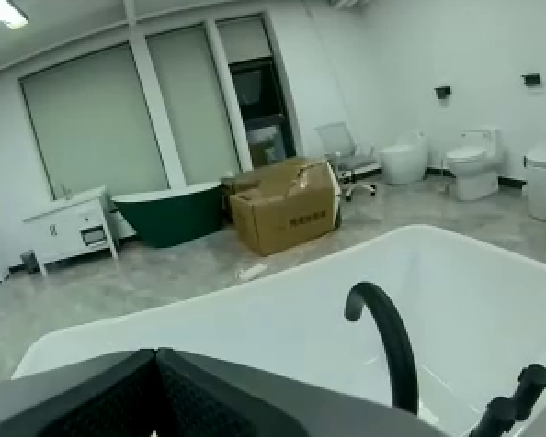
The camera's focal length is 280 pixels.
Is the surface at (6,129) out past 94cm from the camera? yes
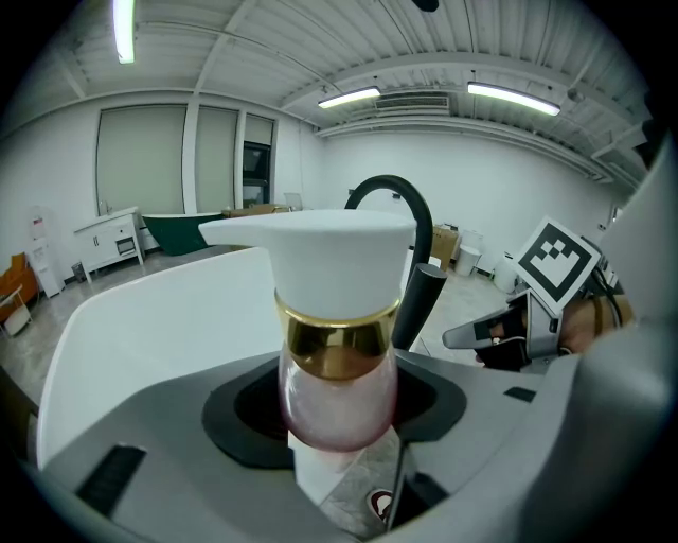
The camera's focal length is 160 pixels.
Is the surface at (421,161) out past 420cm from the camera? no
